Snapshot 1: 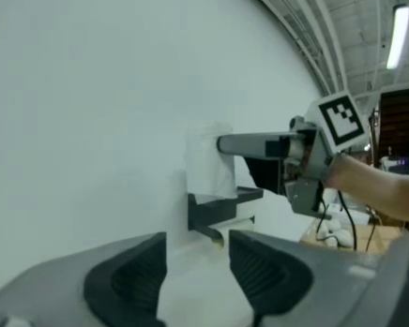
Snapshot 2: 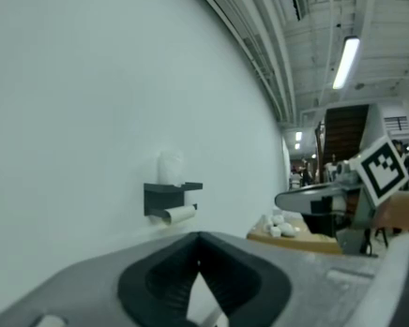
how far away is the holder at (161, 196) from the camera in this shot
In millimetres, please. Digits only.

392

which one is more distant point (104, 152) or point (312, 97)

point (312, 97)

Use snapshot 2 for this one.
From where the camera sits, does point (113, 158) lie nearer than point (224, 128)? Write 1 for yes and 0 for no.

1

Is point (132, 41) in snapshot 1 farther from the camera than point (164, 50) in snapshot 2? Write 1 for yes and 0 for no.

0

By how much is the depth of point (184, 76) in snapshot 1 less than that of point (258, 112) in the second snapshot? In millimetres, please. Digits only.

1310

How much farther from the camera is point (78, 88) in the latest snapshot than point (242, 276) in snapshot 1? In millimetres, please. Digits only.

142

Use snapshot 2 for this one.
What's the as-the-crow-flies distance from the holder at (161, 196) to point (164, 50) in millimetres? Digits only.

528

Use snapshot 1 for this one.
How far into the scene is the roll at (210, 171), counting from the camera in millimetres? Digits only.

202

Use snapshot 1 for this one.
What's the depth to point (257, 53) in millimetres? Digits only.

540

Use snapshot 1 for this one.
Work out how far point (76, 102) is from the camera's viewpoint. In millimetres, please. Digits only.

158

